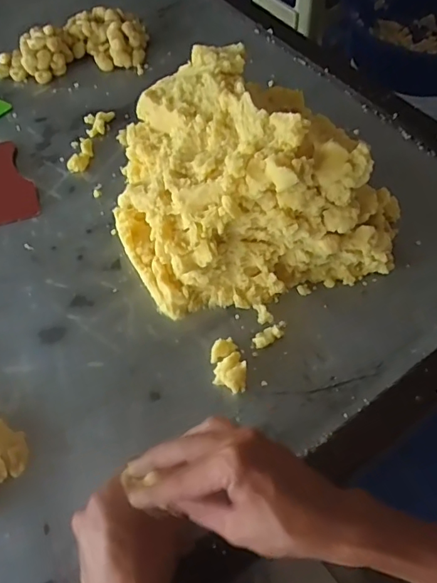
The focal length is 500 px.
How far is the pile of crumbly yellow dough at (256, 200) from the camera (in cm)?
51.4
